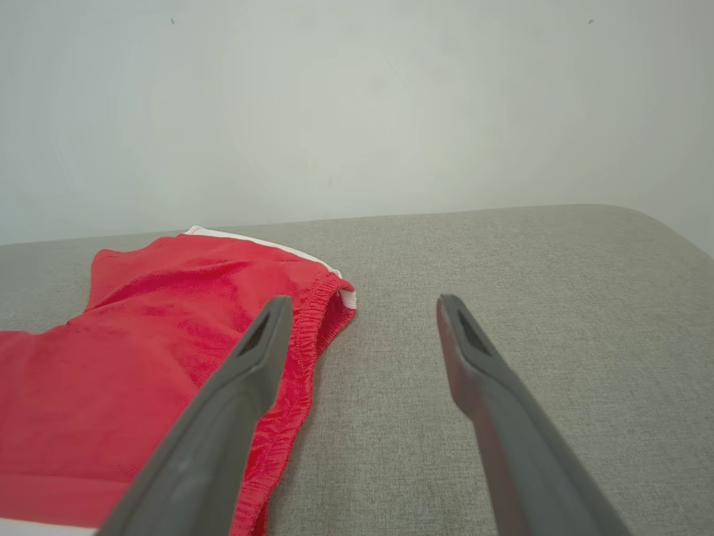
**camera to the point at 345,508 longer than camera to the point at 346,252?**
No.

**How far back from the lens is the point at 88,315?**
About 305 mm.

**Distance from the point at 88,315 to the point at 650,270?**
About 486 mm.

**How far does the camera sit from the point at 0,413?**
About 240 mm.

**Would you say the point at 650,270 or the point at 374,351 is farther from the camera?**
The point at 650,270.

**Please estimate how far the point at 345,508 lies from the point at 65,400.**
About 199 mm.

